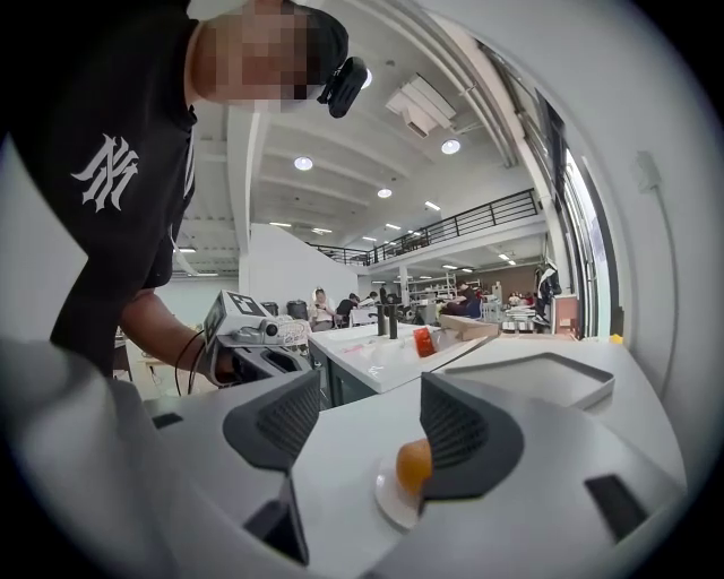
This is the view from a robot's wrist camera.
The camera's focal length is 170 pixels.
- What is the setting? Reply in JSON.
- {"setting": "large indoor workspace with a mezzanine"}
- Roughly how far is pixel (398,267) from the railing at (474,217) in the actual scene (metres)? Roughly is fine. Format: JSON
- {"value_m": 3.3}
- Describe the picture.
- A fisheye view from a gripper shows its dark jaws over a white table, with a person in a black shirt and cap on the left holding a similar device, and a large, bright workspace with other people behind.
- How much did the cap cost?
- I can't tell the cap's price from the photo.
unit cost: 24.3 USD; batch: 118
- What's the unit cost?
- 24.3 USD
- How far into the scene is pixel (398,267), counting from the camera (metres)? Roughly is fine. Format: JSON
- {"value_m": 6.7}
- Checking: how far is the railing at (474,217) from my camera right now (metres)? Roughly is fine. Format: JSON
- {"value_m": 4.6}
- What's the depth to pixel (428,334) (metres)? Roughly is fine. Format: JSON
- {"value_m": 0.9}
